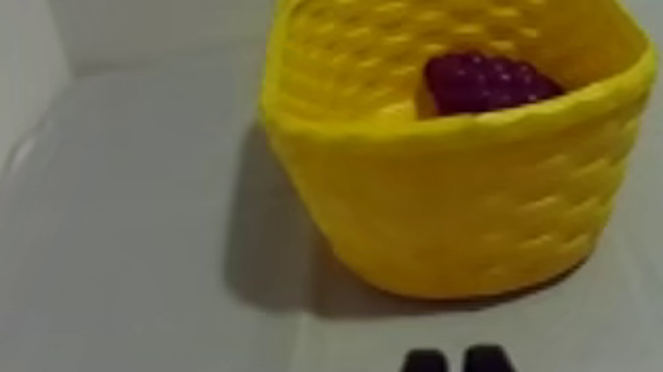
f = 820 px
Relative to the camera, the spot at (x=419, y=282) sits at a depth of 393 mm.
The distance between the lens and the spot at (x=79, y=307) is 473 mm.
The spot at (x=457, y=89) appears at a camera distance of 468 mm.
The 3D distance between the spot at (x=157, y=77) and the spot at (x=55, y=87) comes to 103 mm.
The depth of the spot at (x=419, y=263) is 382 mm.
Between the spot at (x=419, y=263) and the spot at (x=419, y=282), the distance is 15 mm.
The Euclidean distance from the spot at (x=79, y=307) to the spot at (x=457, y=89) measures 259 mm.
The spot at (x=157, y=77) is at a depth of 708 mm.
